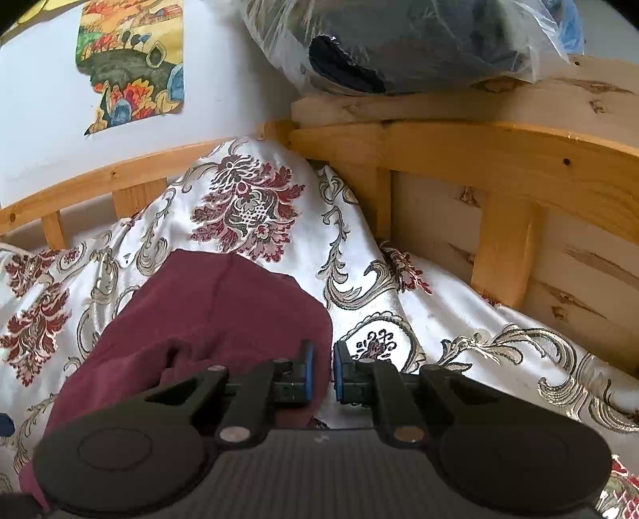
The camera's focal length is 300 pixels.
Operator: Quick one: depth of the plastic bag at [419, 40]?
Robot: 13.2 centimeters
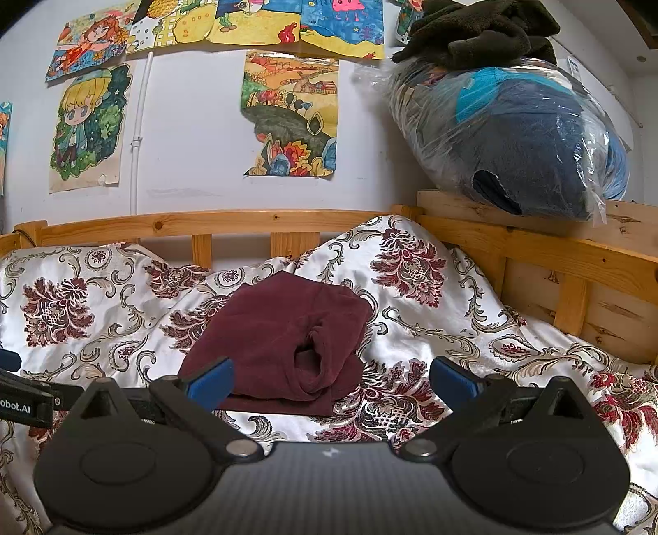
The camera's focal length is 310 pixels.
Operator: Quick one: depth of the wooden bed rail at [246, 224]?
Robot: 68.7 centimeters
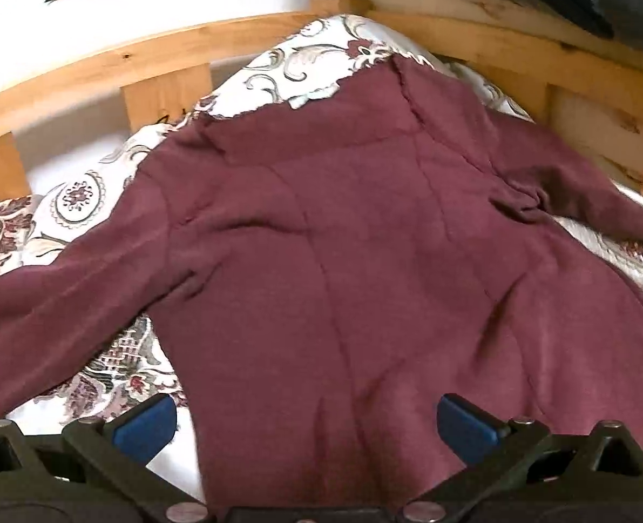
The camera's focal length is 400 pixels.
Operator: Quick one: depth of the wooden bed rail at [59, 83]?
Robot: 35.6 centimeters
